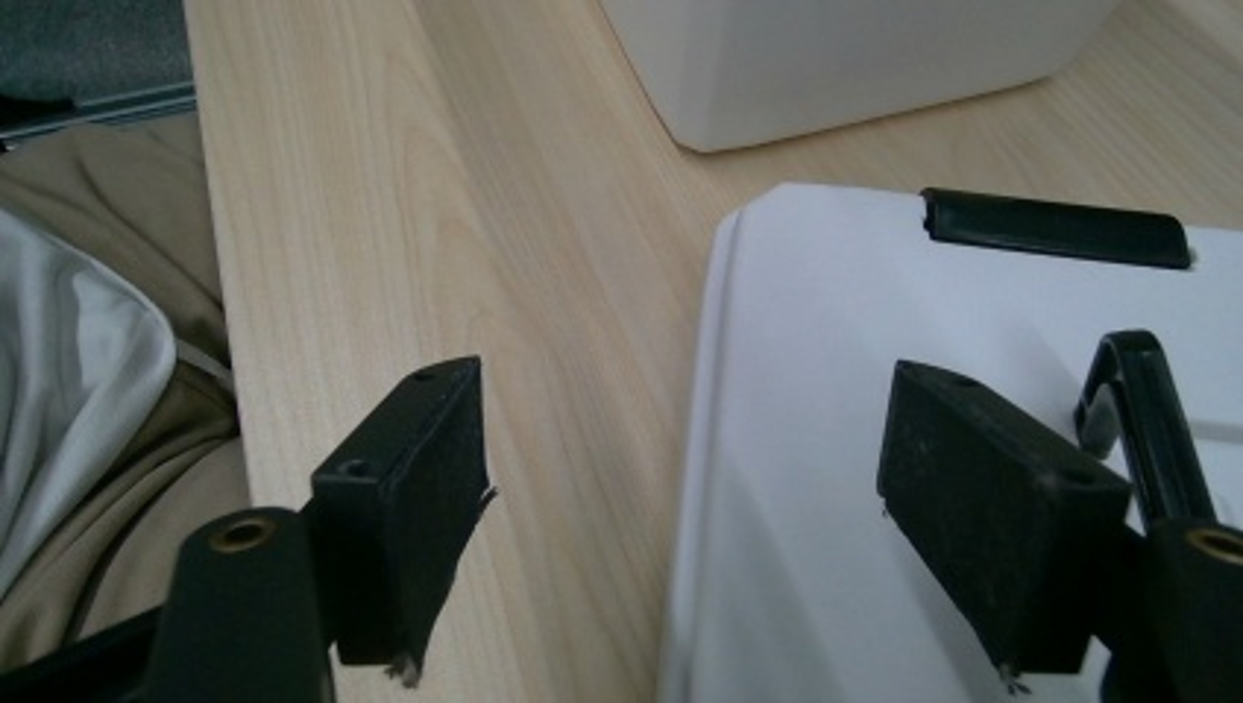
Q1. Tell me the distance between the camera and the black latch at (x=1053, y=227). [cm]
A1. Approx. 16.7 cm.

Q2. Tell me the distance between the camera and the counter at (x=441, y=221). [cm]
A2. Approx. 20.4 cm.

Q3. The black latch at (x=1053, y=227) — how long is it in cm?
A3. Approx. 6.6 cm.

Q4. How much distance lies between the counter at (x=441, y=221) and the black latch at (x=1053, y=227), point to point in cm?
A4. Approx. 17.6 cm.

